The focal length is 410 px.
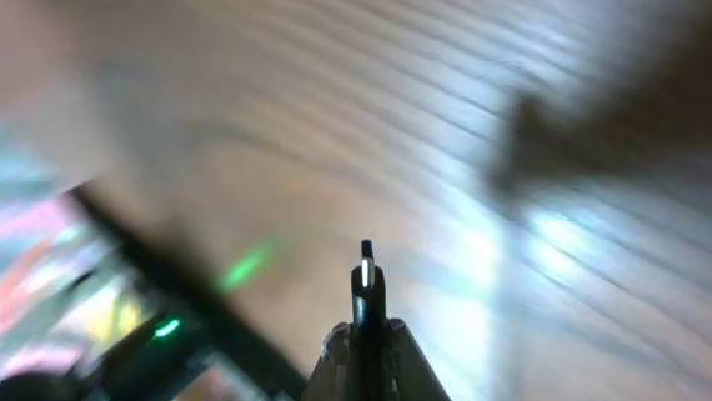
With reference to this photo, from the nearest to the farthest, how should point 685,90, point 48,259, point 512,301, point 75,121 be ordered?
point 685,90 → point 512,301 → point 75,121 → point 48,259

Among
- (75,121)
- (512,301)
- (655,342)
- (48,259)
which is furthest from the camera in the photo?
(48,259)

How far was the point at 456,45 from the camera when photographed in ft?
0.283

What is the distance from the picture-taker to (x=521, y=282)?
0.112m

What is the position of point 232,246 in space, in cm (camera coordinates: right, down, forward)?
(-7.1, 2.7, 23.3)

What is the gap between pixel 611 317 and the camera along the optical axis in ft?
0.329

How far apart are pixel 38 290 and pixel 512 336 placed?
102.7cm

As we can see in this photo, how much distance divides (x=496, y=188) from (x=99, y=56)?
0.205 metres

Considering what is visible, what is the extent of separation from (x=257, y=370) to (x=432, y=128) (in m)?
0.254

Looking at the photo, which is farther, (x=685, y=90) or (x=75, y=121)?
(x=75, y=121)

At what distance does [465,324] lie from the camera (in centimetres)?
13.8

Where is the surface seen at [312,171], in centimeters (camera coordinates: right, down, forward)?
(-1.5, -1.0, 14.4)

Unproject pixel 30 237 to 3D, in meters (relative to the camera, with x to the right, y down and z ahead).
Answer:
(-0.631, 0.073, 0.781)

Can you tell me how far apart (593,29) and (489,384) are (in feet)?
0.414

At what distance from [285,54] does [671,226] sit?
0.343ft

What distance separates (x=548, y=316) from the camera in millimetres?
113

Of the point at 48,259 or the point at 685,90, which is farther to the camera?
the point at 48,259

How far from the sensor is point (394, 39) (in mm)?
94

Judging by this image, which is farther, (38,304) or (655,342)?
(38,304)

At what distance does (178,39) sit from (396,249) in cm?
11.2

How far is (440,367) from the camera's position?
0.538 feet

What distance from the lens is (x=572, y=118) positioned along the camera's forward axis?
3.13 inches

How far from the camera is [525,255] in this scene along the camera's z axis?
0.349 feet
